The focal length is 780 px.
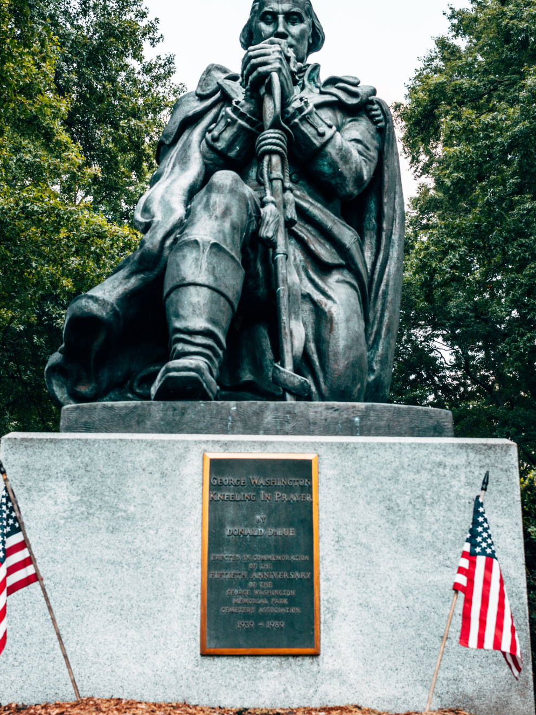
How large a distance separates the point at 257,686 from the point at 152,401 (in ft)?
4.96

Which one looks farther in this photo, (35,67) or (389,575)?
(35,67)

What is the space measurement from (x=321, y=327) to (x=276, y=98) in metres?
1.56

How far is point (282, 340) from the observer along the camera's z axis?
4.64 m

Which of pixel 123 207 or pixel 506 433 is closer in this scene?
pixel 506 433

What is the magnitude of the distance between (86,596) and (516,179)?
13485 millimetres

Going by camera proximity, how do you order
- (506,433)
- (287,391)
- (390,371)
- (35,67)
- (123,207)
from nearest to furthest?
(287,391) < (390,371) < (35,67) < (506,433) < (123,207)

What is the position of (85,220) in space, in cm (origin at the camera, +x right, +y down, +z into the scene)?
(-321, -240, 1377)

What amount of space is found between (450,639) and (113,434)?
1924 mm

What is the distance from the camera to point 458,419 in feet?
57.5

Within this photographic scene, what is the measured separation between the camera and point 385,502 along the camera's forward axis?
3875 millimetres

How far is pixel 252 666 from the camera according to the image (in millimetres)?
3576

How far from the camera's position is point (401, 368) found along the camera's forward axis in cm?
1965

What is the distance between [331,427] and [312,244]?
1.57 m

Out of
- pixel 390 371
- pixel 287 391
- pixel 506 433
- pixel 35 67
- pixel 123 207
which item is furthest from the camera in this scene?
pixel 123 207

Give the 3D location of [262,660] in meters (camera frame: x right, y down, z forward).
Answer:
(-0.03, 1.40, 3.59)

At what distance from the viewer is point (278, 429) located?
162 inches

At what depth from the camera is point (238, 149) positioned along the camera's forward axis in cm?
544

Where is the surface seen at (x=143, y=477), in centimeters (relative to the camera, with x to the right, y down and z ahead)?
(-62, 59, 383)

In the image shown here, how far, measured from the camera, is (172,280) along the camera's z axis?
4447 mm

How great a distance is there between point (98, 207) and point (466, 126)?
8396 millimetres

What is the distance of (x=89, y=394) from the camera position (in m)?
4.72

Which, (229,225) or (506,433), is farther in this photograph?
(506,433)
